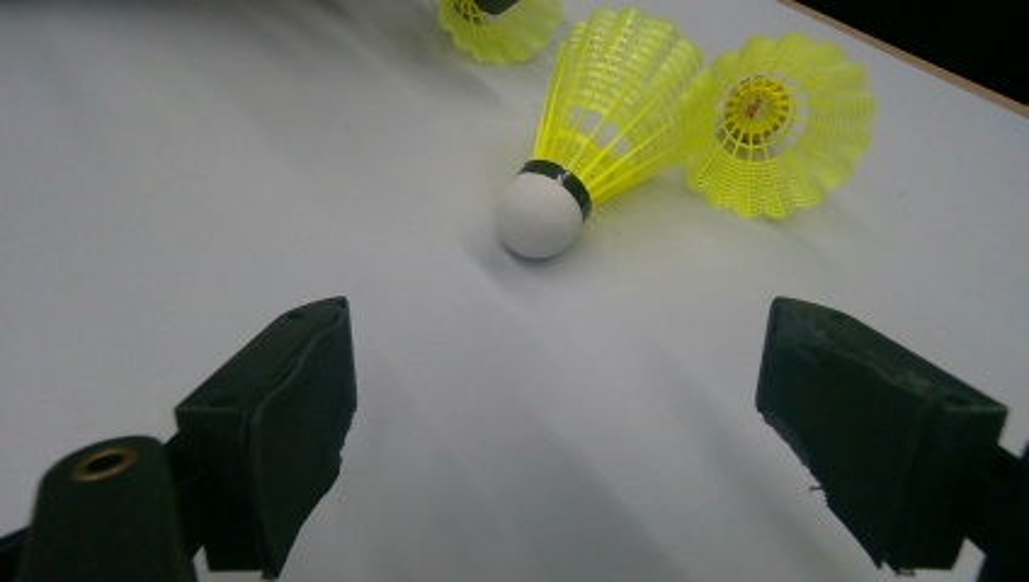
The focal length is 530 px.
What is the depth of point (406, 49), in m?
0.258
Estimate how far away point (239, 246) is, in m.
0.157
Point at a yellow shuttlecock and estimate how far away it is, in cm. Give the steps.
Pixel: (612, 129)
Endpoints: (541, 116), (665, 166)
Size in pixels = √((665 - 541)² + (166 - 116)²) = 134 px
True size ≈ 4.5 cm
Depth = focal length × true size / size in pixels = 530 × 4.5 / 134 = 17.8 cm
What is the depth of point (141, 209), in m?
0.161
